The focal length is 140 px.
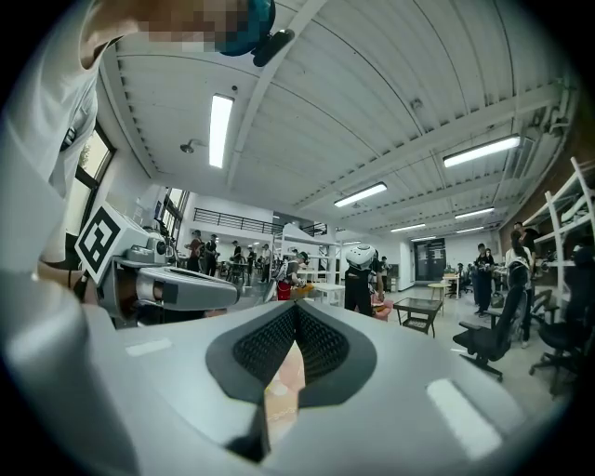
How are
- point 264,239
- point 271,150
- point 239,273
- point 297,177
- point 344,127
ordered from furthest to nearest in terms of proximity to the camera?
point 264,239, point 239,273, point 297,177, point 271,150, point 344,127

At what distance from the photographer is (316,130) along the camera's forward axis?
1.656 m

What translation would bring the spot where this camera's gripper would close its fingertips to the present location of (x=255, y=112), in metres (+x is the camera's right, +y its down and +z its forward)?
(-0.440, -1.376, 1.088)

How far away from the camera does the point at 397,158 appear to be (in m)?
1.676

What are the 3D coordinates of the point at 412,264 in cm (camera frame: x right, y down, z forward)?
(530.5, 136.1, 532.5)

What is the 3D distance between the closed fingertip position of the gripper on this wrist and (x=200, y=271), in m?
4.764

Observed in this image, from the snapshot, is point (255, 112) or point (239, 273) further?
point (239, 273)

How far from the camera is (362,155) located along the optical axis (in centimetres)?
200.2

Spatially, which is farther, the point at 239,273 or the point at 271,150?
the point at 239,273

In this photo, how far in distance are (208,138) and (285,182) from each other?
1761 millimetres

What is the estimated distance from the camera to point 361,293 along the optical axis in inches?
68.30

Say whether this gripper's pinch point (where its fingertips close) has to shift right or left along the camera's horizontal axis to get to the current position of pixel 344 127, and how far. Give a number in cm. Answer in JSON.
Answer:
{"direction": "right", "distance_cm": 64.1}

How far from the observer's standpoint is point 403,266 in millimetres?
5097

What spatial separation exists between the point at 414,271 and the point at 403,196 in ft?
14.312

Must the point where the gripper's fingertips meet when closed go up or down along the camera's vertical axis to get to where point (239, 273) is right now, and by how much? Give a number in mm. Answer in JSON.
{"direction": "down", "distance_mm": 1589}

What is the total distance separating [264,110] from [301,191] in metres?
2.108

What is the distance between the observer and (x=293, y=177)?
2.804 m

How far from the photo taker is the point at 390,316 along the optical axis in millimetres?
2618

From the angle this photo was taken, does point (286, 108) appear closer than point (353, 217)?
Yes

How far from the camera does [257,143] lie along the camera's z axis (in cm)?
193.9

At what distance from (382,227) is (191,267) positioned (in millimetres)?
7147

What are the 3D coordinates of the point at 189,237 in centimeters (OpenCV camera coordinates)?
(-628.1, 15.5, 704.8)

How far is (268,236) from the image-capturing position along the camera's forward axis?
6.805 m

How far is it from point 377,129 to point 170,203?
7013mm

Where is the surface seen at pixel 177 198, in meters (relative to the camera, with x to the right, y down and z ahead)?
(-5.685, -1.732, 5.387)

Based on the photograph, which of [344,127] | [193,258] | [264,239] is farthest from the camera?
[264,239]

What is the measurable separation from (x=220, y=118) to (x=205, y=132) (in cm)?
89.1
